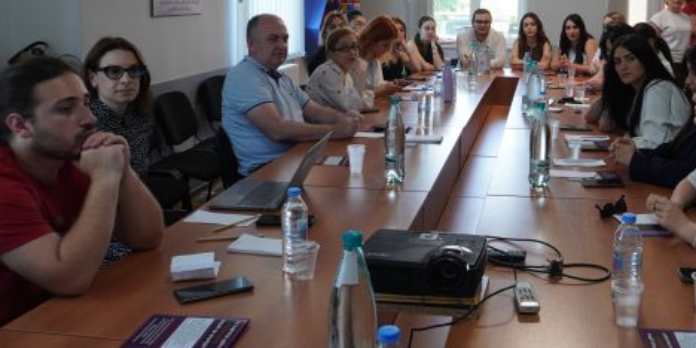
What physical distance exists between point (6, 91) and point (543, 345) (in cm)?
146

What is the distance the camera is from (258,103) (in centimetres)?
440

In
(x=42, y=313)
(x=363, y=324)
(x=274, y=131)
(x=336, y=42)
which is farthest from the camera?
(x=336, y=42)

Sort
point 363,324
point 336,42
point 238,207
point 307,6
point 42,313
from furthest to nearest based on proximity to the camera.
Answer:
point 307,6
point 336,42
point 238,207
point 42,313
point 363,324

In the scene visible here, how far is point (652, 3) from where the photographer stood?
1158 cm

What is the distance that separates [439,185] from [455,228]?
0.39 metres

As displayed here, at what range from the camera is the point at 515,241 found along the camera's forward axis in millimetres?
2593

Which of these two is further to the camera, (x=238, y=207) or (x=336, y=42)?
(x=336, y=42)

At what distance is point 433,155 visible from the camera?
4020mm

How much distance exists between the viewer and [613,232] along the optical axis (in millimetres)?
2668

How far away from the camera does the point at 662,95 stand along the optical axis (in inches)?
163

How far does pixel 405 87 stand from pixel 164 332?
5.54 m

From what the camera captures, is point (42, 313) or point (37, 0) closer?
point (42, 313)

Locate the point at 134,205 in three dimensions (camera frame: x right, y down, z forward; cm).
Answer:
(-58, 9, 250)

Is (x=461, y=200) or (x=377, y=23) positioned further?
(x=377, y=23)

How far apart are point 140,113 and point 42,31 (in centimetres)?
146

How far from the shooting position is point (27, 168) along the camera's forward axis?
7.70ft

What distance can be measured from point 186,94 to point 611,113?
299cm

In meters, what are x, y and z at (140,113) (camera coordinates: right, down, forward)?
(-0.82, -0.24, 3.61)

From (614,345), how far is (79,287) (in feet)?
3.97

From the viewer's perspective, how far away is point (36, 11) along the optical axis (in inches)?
186

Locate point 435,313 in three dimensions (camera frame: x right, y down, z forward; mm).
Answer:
(192, 307, 1987)

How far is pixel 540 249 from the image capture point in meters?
2.52
